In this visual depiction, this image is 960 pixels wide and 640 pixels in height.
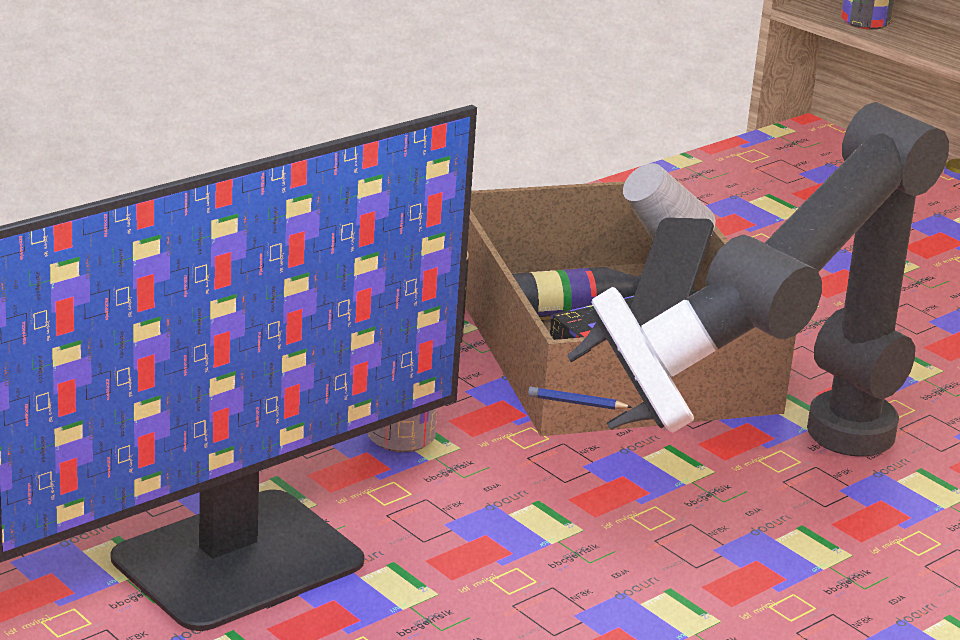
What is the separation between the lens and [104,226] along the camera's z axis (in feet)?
6.644

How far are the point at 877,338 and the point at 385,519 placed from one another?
589mm

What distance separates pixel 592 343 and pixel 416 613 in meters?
0.321

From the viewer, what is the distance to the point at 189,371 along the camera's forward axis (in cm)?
216.1

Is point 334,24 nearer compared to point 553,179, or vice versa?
point 553,179

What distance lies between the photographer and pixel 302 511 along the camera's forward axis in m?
2.387

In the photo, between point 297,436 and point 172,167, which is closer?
point 297,436

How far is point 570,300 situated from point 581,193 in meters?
0.176

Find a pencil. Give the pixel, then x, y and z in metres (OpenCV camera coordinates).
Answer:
(576,398), at (0.096, 0.078, 2.254)

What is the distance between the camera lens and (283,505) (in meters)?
2.394

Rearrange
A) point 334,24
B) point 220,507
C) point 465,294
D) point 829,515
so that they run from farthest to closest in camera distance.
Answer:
point 334,24 > point 465,294 > point 829,515 > point 220,507

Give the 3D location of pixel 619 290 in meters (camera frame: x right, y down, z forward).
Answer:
(0.173, -0.036, 2.806)

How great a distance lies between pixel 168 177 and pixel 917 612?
3100 mm

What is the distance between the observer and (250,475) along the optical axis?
2285mm

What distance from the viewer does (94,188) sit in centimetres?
504.9

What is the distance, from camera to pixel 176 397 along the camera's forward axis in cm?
216.4

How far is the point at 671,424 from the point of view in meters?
2.212

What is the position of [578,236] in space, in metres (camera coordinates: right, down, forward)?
(0.127, -0.108, 2.925)

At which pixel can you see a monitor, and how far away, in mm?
(229, 354), 2185 mm
